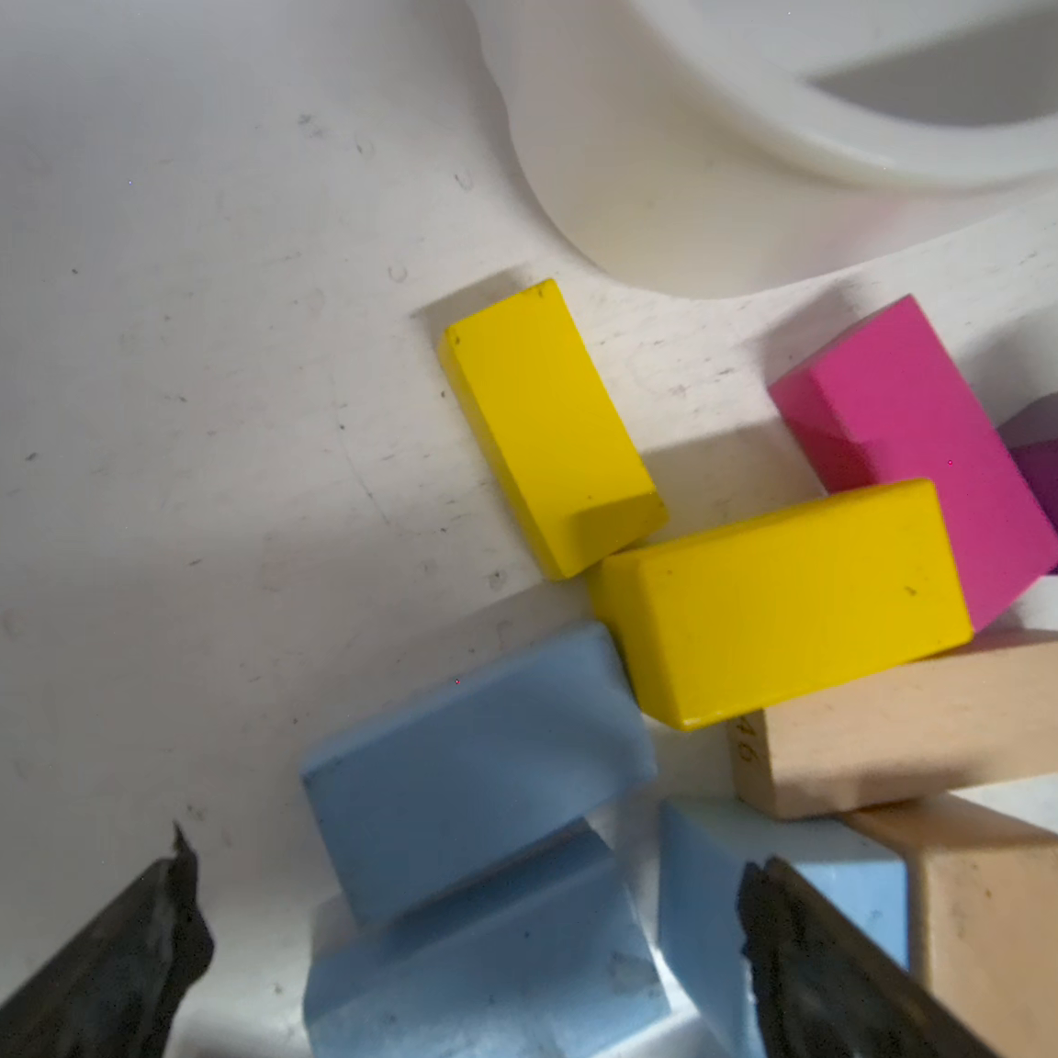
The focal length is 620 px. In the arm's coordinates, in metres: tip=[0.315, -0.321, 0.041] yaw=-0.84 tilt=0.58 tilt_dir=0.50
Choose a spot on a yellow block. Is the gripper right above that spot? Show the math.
Yellow block: pixel (532, 394)
Spot straight below the gripper: (452, 849)
Error right in the picture ≈ 0.016 m
Error up in the picture ≈ 0.077 m
Picture right, in the arm's axes = (cos(yaw), sin(yaw)) = (cos(-0.84), sin(-0.84)) = (0.667, -0.745)
Picture up, in the arm's axes = (-sin(yaw), cos(yaw)) = (0.745, 0.667)
Move = error right × picture right + error up × picture up = 0.016 × (0.667, -0.745) + 0.077 × (0.745, 0.667) = (0.068, 0.039) m
Goal = tip + move = (0.315, -0.321) + (0.068, 0.039) = (0.383, -0.282) m
Distance to move = √(0.068² + 0.039²) = 0.078 m
Lined up (within 0.02 m)? 0.078 ≥ 0.02, so no
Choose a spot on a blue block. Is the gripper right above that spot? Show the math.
Blue block: pixel (470, 772)
Spot straight below the gripper: (452, 849)
Error right in the picture ≈ 0.004 m
Error up in the picture ≈ 0.013 m
Picture right, in the arm's axes = (cos(yaw), sin(yaw)) = (cos(-0.84), sin(-0.84)) = (0.667, -0.745)
Picture up, in the arm's axes = (-sin(yaw), cos(yaw)) = (0.745, 0.667)
Move = error right × picture right + error up × picture up = 0.004 × (0.667, -0.745) + 0.013 × (0.745, 0.667) = (0.012, 0.006) m
Goal = tip + move = (0.315, -0.321) + (0.012, 0.006) = (0.327, -0.315) m
Distance to move = √(0.012² + 0.006²) = 0.013 m
Lined up (within 0.02 m)? 0.013 < 0.02, so yes
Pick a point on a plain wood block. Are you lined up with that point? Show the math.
Plain wood block: pixel (996, 712)
Spot straight below the gripper: (452, 849)
Error right in the picture ≈ 0.109 m
Error up in the picture ≈ 0.019 m
Picture right, in the arm's axes = (cos(yaw), sin(yaw)) = (cos(-0.84), sin(-0.84)) = (0.667, -0.745)
Picture up, in the arm's axes = (-sin(yaw), cos(yaw)) = (0.745, 0.667)
Move = error right × picture right + error up × picture up = 0.109 × (0.667, -0.745) + 0.019 × (0.745, 0.667) = (0.087, -0.069) m
Goal = tip + move = (0.315, -0.321) + (0.087, -0.069) = (0.402, -0.390) m
Distance to move = √(0.087² + (-0.069)²) = 0.111 m
Lined up (within 0.02 m)? 0.111 ≥ 0.02, so no
